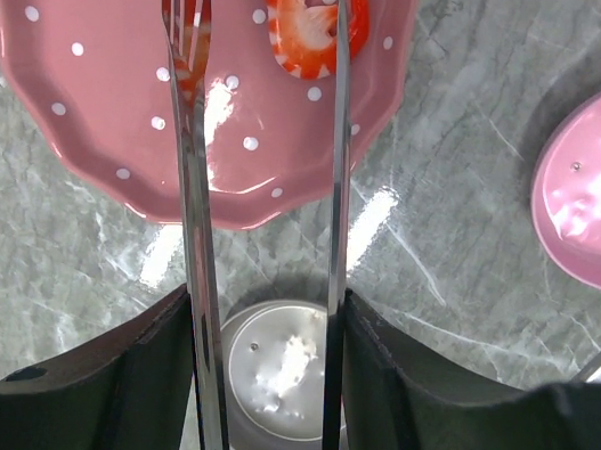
1. how far between pixel (254, 71) and the pink scalloped plate near (94, 79)
I need it in centimeters. Answer in a sentence.
A straight line from pixel (254, 71) to the pink scalloped plate near (94, 79) would be 8.3cm long.
2. In this picture, how far from the camera is the pink scalloped plate near (94, 79)? I need it in centimeters. Answer in a sentence.
The estimated depth of the pink scalloped plate near (94, 79) from the camera is 22.6cm.
3. Compute the depth of pixel (119, 381) in camera coordinates. I need it in centimeters. Answer in a sentence.
Seen from the camera, pixel (119, 381) lies at a depth of 7.7cm.
4. what is distance of pixel (34, 169) to the camera
I need it in centimeters. Answer in a sentence.
Measured from the camera, pixel (34, 169) is 25.4cm away.
5. Of pixel (282, 135) and pixel (24, 330), which has the smaller depth? Answer in a sentence.
Between pixel (282, 135) and pixel (24, 330), the one that comes first in depth is pixel (282, 135).
